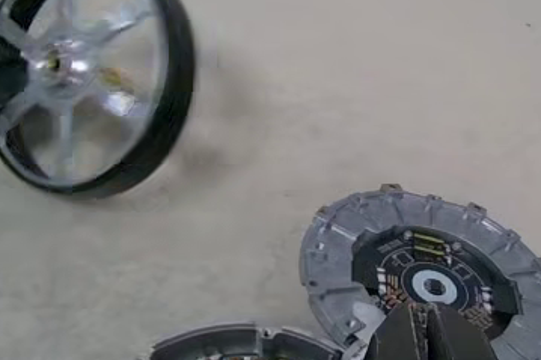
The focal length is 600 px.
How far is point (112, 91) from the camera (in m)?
0.211
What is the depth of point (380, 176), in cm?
24.2
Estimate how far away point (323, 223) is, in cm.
19.9
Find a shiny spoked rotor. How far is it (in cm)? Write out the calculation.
Pixel: (98, 29)
Endpoints: (27, 69), (192, 72)
Span in pixels = √((192 - 27)² + (72 - 69)²) = 165 px
Real span ≈ 5.7 cm
Depth = focal length · real span / span in pixels = 600 · 5.7 / 165 = 20.7 cm
